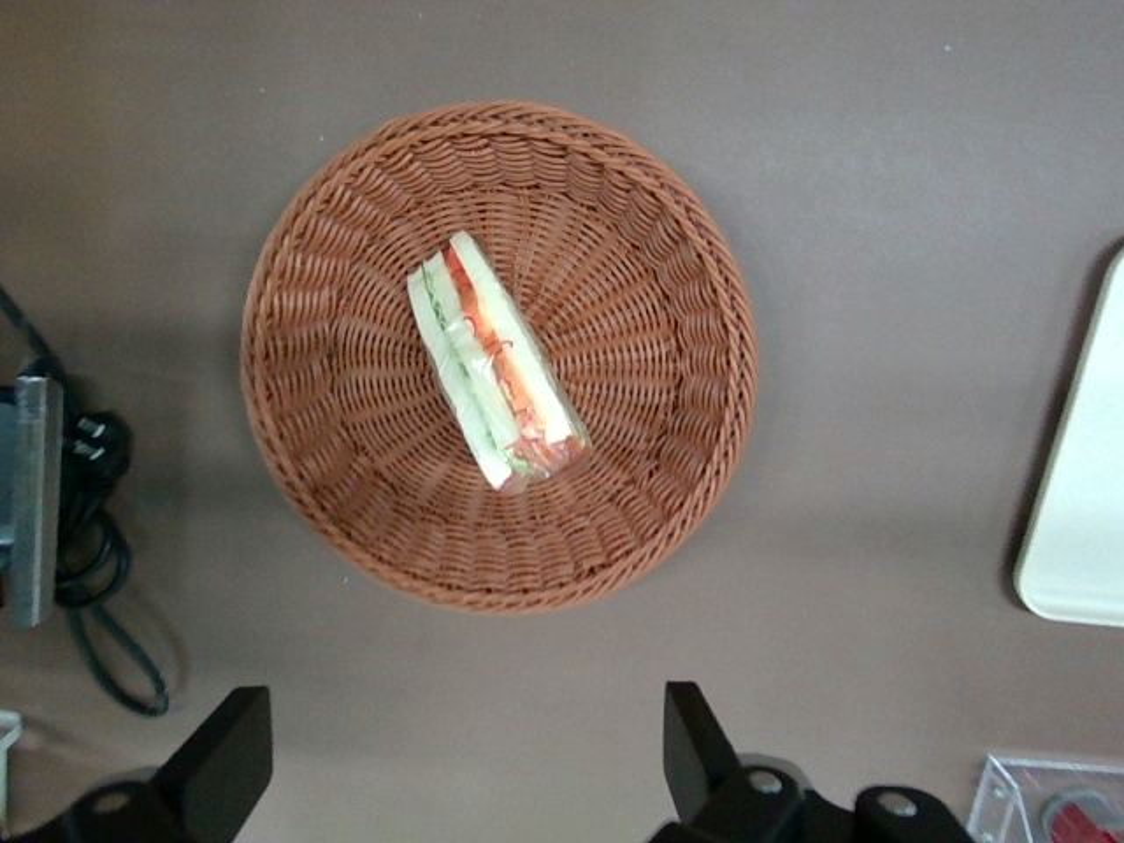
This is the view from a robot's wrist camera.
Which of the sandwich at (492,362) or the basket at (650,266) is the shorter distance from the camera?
The sandwich.
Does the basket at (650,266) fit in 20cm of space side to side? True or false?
False.
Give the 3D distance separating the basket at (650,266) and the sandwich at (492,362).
13.0cm.
